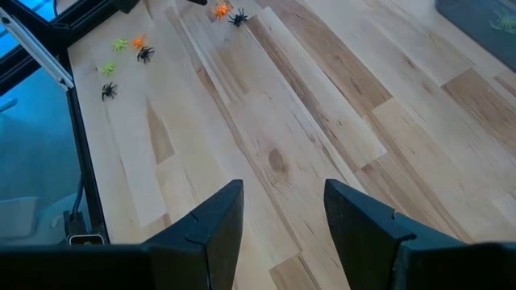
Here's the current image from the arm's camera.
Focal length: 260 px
best vertical move in the frame to get closer to the dark spider at <240, 17>: up
The gripper lines up with the dark spider at <240, 17> by moving to the left.
